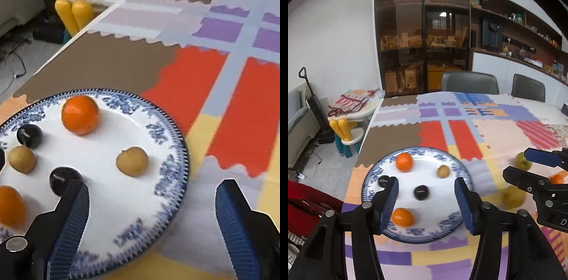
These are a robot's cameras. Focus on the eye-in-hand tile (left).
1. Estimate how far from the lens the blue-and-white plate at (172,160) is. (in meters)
0.267 m
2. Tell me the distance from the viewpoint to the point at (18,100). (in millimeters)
368 mm
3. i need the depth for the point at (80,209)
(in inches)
4.3 in
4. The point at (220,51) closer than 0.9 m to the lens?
Yep
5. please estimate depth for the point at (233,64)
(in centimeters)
36.6 cm
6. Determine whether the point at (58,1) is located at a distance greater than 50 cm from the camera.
Yep
